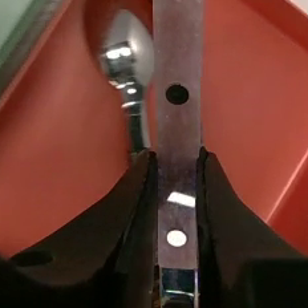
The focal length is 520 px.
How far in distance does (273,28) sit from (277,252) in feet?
0.801

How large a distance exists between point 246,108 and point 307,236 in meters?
0.083

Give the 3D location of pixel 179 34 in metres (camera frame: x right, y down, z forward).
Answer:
(0.006, -0.026, 0.112)

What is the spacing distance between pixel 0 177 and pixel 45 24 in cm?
8.6

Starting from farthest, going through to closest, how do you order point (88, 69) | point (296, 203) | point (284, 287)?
1. point (296, 203)
2. point (88, 69)
3. point (284, 287)

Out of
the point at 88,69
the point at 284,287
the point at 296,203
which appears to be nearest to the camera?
the point at 284,287

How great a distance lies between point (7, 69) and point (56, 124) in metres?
0.039

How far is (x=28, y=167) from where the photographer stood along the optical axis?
0.957ft

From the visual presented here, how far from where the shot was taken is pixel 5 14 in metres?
0.268

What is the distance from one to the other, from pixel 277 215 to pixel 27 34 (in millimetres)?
183

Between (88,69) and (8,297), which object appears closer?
(8,297)

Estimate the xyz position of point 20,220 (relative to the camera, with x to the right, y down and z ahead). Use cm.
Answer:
(-7.3, 3.6, 29.8)

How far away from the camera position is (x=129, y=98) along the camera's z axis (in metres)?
0.289

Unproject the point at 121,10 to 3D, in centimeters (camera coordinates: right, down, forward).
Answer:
(-1.7, -7.8, 27.8)

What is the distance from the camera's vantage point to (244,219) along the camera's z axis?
0.314ft

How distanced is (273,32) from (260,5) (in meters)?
0.025

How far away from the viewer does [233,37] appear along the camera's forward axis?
0.298 m

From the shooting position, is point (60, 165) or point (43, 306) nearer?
point (43, 306)

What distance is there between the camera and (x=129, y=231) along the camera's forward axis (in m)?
0.091

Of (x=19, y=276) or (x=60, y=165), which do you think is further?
(x=60, y=165)

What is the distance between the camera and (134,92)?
287mm

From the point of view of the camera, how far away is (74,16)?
0.277 metres

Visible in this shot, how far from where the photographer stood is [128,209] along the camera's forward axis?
10.2 cm
